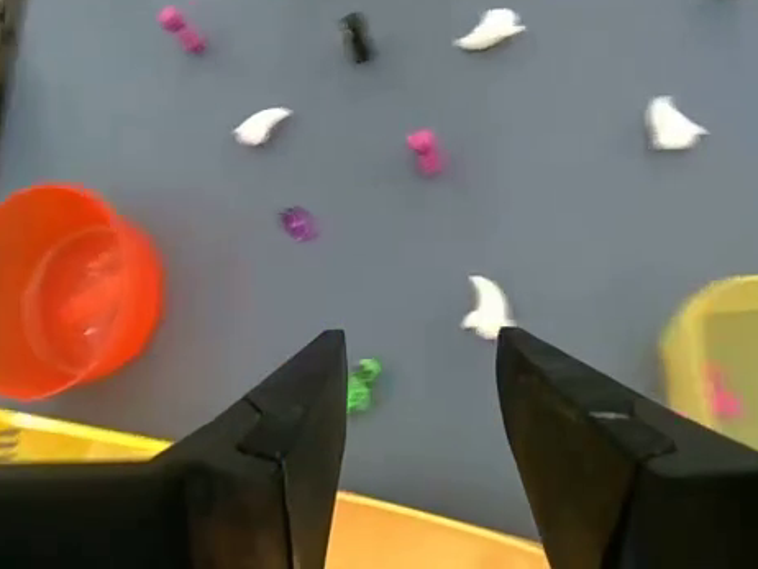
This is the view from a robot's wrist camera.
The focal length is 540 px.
Prompt: Which side of the white ghost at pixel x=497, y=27 do I put my fingers on to slide it closer to the gripper, left or right, in the camera view?
Response: Right.

Prompt: To drag the white ghost toward the middle of the image, which side of it do you hold, right or left?
Response: Left.

